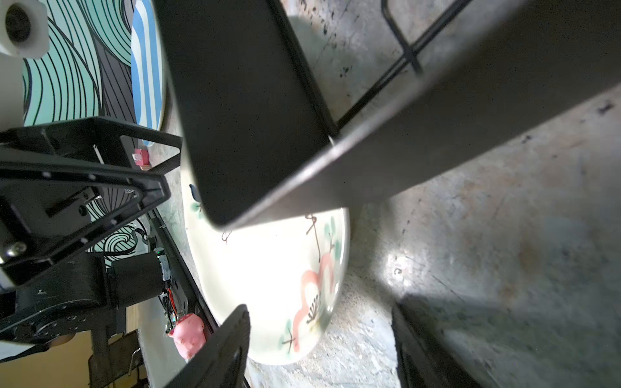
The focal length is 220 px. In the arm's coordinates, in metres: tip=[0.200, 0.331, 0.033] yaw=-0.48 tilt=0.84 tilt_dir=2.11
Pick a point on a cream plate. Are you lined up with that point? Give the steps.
Cream plate: pixel (275, 267)
Spot straight below the gripper: (337, 301)
Error right in the image: about -0.051 m
Error up in the image: about 0.001 m
Image right, in the arm's axes = (cos(yaw), sin(yaw)) = (cos(-0.48), sin(-0.48)) = (0.887, -0.462)
Image up, in the arm's axes = (-sin(yaw), cos(yaw)) = (0.462, 0.887)
Move = error right * image right + error up * image up = -0.051 * (0.887, -0.462) + 0.001 * (0.462, 0.887) = (-0.045, 0.024) m
Target = tip + move = (0.200, 0.331) + (-0.045, 0.024) = (0.155, 0.355) m
Length of the move = sqrt((-0.045)^2 + 0.024^2) = 0.051 m
Lined up (within 0.02 m)? 0.051 >= 0.02, so no
